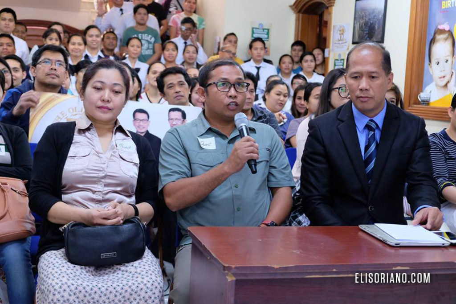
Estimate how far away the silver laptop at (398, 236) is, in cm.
170.3
